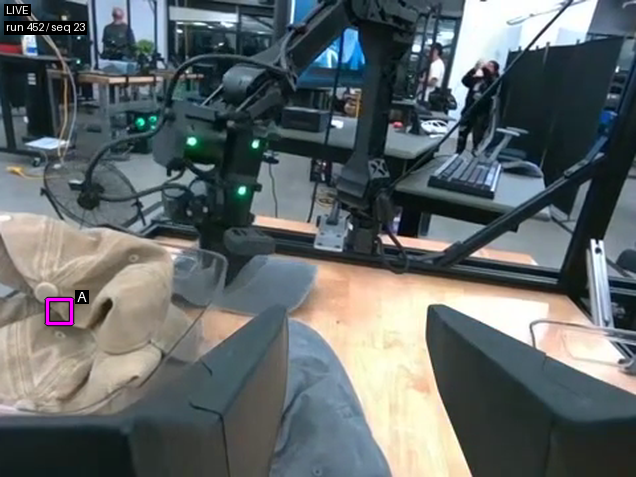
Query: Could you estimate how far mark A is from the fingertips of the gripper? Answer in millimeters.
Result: About 316 millimetres from mark A.
